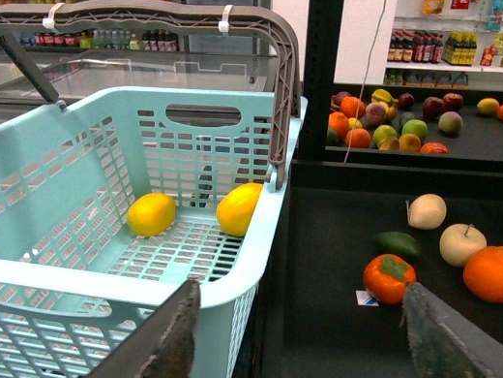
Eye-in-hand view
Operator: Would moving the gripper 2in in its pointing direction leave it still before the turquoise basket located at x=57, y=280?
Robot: yes
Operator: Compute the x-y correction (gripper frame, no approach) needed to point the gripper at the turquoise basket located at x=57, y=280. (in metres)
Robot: 0.118m left; 0.062m down.
